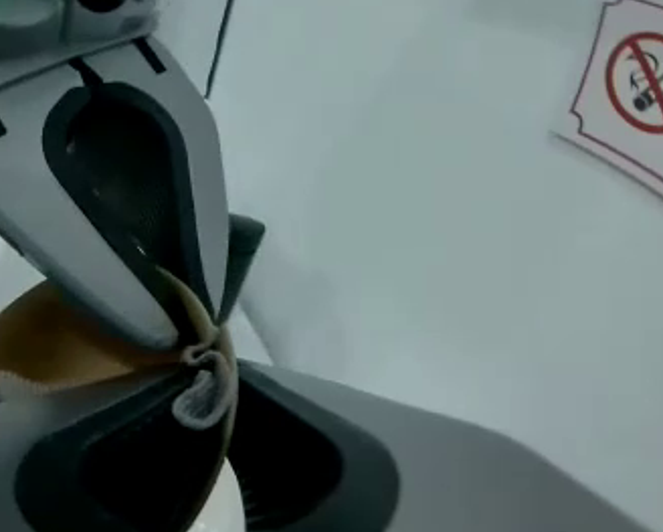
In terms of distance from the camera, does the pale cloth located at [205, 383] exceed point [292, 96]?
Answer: no
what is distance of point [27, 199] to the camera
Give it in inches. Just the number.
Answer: 2
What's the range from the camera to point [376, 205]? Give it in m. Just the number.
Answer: 0.31
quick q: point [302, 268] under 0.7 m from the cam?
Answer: yes
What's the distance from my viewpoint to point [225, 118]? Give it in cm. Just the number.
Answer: 53
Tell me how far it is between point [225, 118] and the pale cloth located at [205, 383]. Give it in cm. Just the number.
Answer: 59
